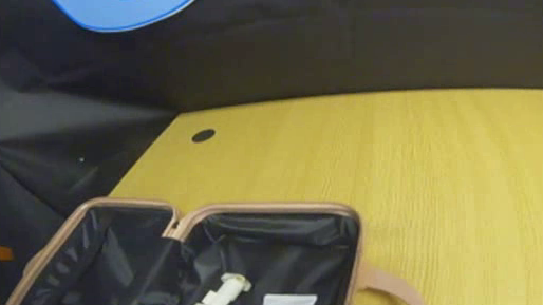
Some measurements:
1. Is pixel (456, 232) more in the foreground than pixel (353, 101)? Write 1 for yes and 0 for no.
1
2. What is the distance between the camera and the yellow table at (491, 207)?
About 324 millimeters.
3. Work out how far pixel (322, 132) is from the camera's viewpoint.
About 538 millimeters.
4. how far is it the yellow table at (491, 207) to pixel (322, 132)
About 308 millimeters.
